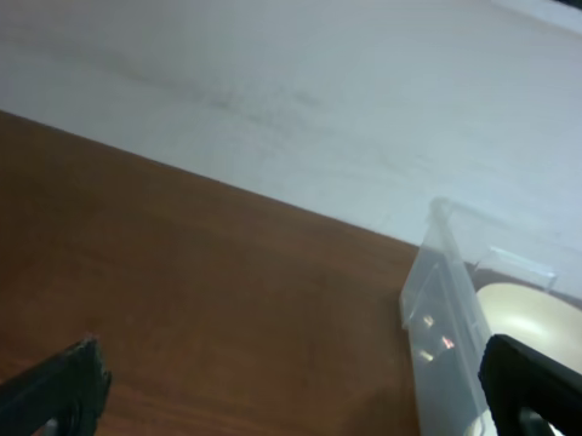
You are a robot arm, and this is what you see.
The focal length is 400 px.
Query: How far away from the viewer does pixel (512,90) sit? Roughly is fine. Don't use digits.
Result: Fifty-three centimetres.
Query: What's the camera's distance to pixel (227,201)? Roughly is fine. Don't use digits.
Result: Sixty centimetres.
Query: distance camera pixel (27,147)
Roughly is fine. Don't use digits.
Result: Fifty-six centimetres.
